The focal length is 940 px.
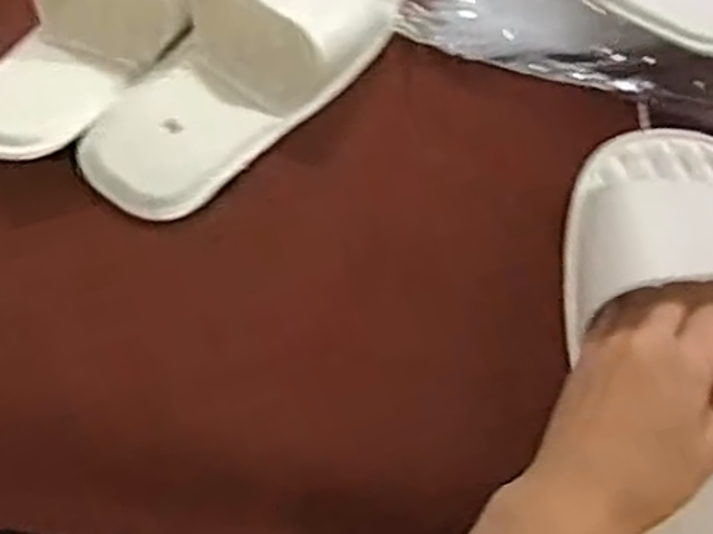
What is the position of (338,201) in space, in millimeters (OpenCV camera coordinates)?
(-8, -36, 529)

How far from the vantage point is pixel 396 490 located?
1.589 ft

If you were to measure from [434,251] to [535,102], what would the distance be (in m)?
0.11

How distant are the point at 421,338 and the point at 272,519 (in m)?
0.12

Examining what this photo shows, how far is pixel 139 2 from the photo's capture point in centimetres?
59.2

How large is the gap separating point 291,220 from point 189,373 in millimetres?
99

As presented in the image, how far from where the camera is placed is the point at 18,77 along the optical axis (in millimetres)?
568

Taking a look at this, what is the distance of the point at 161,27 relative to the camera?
0.59 meters

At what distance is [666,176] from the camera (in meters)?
0.50

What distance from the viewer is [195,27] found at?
57.6 cm

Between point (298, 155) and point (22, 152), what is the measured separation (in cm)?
15.0

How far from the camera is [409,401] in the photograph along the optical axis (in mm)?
492

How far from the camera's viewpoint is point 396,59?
1.903 feet

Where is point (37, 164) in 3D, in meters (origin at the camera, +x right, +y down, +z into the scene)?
(-0.172, -0.056, 0.551)

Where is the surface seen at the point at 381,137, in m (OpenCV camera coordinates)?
(0.016, -0.073, 0.538)

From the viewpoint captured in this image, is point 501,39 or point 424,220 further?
point 501,39

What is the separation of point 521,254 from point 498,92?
0.11 metres

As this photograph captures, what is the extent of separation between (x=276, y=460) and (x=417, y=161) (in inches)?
7.02

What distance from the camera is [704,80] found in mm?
552

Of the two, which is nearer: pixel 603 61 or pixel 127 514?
pixel 127 514
